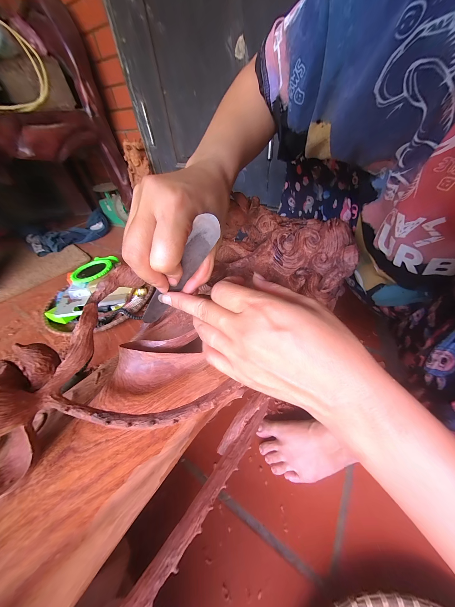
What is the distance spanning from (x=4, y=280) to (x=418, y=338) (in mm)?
1202

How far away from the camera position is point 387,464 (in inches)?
4.38

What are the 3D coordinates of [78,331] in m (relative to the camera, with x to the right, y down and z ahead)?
(-0.107, 0.020, 0.141)

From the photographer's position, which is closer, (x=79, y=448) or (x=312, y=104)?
(x=79, y=448)

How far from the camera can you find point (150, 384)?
0.561ft

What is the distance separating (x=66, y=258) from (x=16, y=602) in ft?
3.34

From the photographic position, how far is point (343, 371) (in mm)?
115

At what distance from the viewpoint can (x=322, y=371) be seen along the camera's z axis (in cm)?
11.8

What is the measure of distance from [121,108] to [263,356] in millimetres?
1153

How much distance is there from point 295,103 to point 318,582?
0.56m

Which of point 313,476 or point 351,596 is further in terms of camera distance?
point 313,476

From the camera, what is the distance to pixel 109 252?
0.92 meters

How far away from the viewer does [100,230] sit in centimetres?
102.5

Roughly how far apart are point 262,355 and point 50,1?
3.817ft

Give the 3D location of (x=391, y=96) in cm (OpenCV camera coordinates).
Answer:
(13.6, -17.1, 16.2)

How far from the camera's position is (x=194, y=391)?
0.19 metres

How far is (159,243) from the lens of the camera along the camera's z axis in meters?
0.13

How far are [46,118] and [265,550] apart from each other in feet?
3.95

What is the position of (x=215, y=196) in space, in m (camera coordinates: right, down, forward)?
(-0.010, -0.085, 0.156)

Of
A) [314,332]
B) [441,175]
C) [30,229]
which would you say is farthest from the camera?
[30,229]

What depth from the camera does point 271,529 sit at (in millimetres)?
284

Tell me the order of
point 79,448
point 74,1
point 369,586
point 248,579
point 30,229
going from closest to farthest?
point 79,448 → point 369,586 → point 248,579 → point 74,1 → point 30,229

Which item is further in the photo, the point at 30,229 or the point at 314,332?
the point at 30,229
